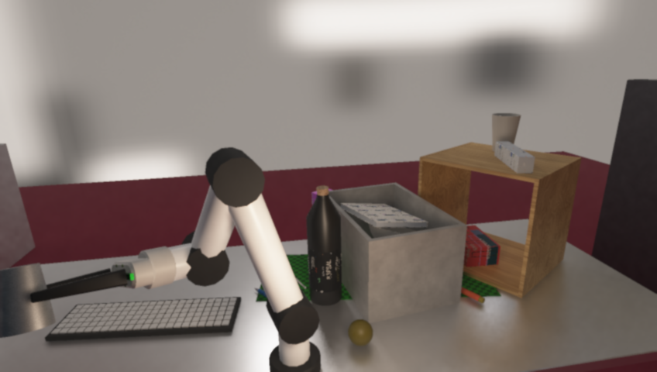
Seen from the camera, the ball seen at x=360, y=332 lies at a depth of 0.84 m.
The marker seen at x=472, y=295 has a depth from the camera of 1.02 m.
The picture puts the keyboard seen at x=147, y=318 at a depth of 0.95 m.
The real-world distance between the marker seen at x=472, y=295 and point x=123, y=317 is approximately 0.89 m.
Relative to the camera, point x=70, y=357 sits at a depth of 0.86 m.
